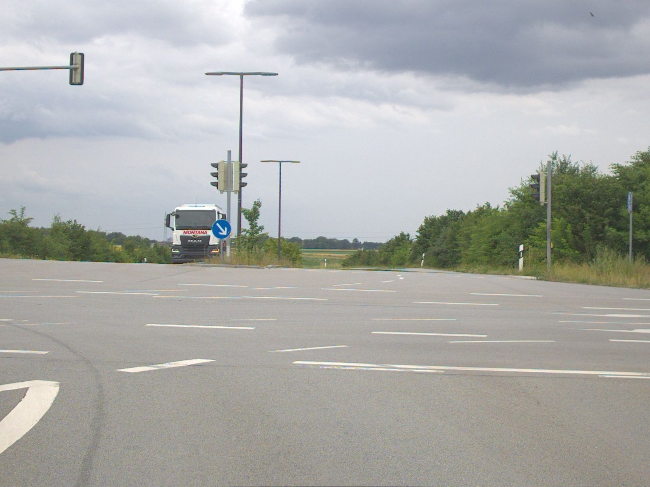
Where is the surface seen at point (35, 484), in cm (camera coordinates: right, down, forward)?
(-164, 136, 788)

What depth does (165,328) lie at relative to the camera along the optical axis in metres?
17.8

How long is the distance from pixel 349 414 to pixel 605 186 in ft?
135

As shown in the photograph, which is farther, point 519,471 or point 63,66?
point 63,66

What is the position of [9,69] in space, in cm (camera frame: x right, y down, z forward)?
(-998, -547, 4400)

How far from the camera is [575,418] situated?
10958 mm

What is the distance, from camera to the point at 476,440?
9741mm

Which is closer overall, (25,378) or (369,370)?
(25,378)

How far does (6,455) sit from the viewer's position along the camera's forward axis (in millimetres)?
8703

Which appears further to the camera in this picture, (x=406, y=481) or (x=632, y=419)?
(x=632, y=419)

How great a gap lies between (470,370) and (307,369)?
1634mm

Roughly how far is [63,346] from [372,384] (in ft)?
13.2

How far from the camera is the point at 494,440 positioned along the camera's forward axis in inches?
388

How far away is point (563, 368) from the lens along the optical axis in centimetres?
1442

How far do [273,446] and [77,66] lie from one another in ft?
119

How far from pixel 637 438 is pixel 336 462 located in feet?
8.27

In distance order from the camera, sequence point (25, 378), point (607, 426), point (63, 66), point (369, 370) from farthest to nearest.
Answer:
point (63, 66) → point (369, 370) → point (25, 378) → point (607, 426)

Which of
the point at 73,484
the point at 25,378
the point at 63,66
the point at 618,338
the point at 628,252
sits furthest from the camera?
the point at 63,66

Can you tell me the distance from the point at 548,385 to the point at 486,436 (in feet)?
10.1

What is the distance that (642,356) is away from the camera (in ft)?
52.3

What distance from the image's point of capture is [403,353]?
51.2ft

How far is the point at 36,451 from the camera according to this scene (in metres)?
8.86

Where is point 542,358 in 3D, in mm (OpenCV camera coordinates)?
(2386, 1263, 15320)
